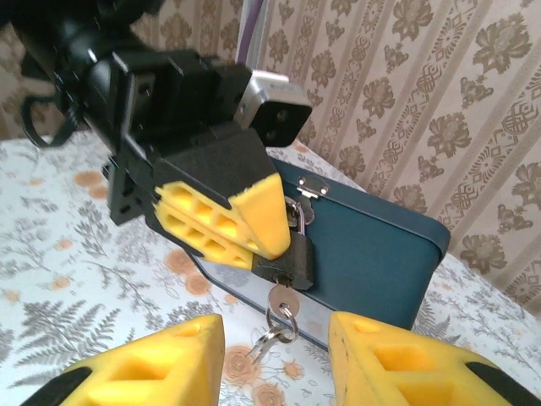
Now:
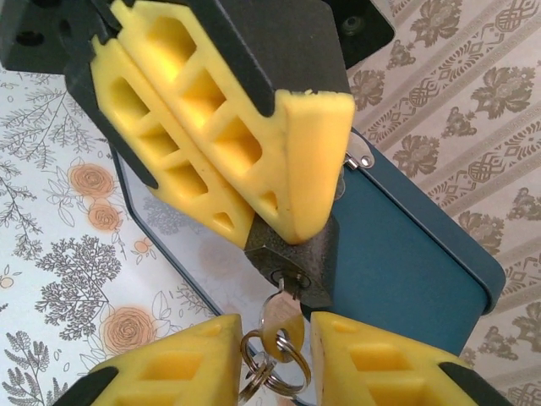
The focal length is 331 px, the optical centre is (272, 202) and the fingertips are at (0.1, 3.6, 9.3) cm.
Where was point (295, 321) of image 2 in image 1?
[290, 298]
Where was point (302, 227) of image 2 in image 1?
[273, 249]
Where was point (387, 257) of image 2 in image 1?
[355, 242]
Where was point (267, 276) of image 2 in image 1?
[270, 280]
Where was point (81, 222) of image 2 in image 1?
[183, 293]
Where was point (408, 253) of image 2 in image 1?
[370, 234]
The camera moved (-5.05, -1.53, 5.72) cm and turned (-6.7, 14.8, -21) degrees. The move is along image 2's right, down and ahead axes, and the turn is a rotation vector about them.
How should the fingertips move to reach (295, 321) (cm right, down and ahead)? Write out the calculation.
In image 1: (290, 298)
Lens distortion: small
With the camera's turn undone = (290, 298) rotated by (6.7, -14.8, 21) degrees = (177, 245)
Parallax in x = 177 - 295 = -118 px
Pixels from centre = 177 - 272 = -95 px
Depth = (focal length * move right - pixels from centre * move ahead) / parallax = (331 * (-5.05) - (-95) * 5.72) / (-118) = (-1671.55 - (-543.4)) / (-118) = -1128.15 / (-118) = 9.6 cm
Right of the camera = (x - centre x) * depth / focal length = (295 - 272) * 9.6 / 331 = 0.7 cm
Down from the camera = (y - centre y) * depth / focal length = (321 - 202) * 9.6 / 331 = 3.5 cm
Offset = (right, down, depth) - fingertips = (0.7, 3.5, 9.6) - (0.1, 3.6, 9.3) = (0.6, -0.1, 0.3) cm
Would closing now pinch that exact spot? yes
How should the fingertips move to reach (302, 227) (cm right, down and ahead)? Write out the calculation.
In image 1: (273, 249)
Lens distortion: small
With the camera's turn undone = (273, 249) rotated by (6.7, -14.8, 21) degrees = (177, 193)
Parallax in x = 177 - 302 = -125 px
Pixels from centre = 177 - 272 = -95 px
Depth = (focal length * move right - pixels from centre * move ahead) / parallax = (331 * (-5.05) - (-95) * 5.72) / (-125) = (-1671.55 - (-543.4)) / (-125) = -1128.15 / (-125) = 9.0 cm
Right of the camera = (x - centre x) * depth / focal length = (302 - 272) * 9.0 / 331 = 0.8 cm
Down from the camera = (y - centre y) * depth / focal length = (227 - 202) * 9.0 / 331 = 0.7 cm
Offset = (right, down, depth) - fingertips = (0.8, 0.7, 9.0) - (0.1, 3.6, 9.3) = (0.7, -2.9, -0.3) cm
Would closing now pinch that exact spot? no
